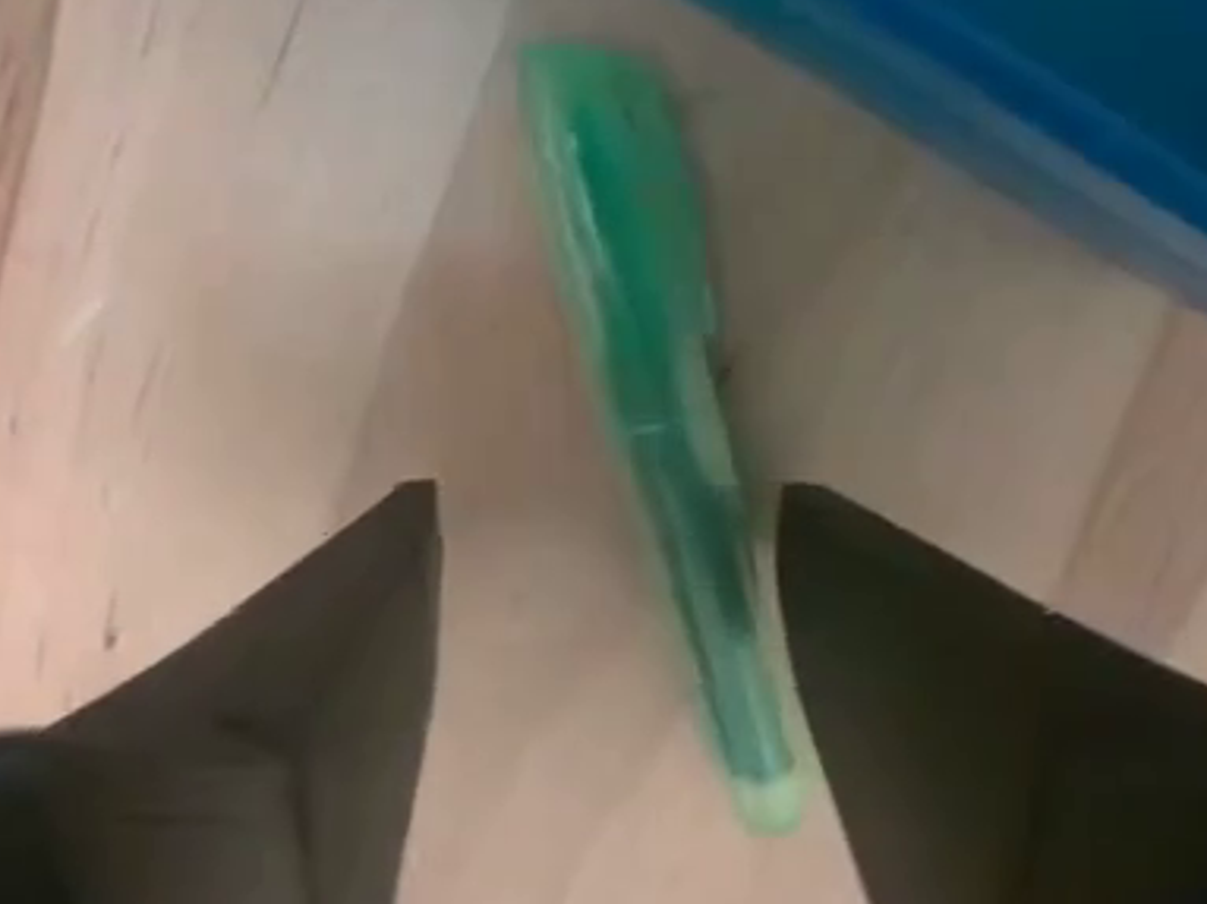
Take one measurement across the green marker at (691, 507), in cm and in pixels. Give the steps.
Real size ≈ 9.3 cm
Edges: (589, 45), (763, 829)
Size in the image = √((763 − 589)² + (829 − 45)²) = 803 px
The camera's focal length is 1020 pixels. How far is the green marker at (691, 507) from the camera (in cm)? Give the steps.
Depth = focal length × real size ÷ size in the image = 1020 × 9.3 ÷ 803 = 11.8 cm
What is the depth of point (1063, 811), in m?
0.06
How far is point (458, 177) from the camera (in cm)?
10.9
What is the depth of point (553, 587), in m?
0.12
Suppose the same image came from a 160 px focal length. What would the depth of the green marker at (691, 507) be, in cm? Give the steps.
Depth = focal length × real size ÷ size in the image = 160 × 9.3 ÷ 803 = 1.9 cm
